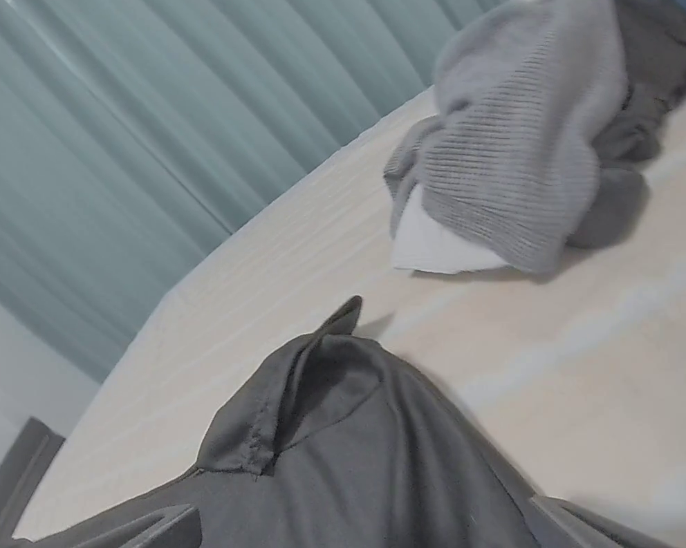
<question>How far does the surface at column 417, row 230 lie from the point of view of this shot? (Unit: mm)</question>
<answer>About 229 mm</answer>
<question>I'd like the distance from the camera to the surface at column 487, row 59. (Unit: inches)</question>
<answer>About 7.9 in</answer>
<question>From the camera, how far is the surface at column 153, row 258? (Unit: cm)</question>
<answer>About 168.0 cm</answer>
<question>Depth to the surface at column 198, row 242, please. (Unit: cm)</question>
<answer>About 161.8 cm</answer>
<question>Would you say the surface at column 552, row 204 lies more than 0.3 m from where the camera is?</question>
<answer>No</answer>
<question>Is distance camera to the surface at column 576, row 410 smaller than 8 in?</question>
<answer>Yes</answer>
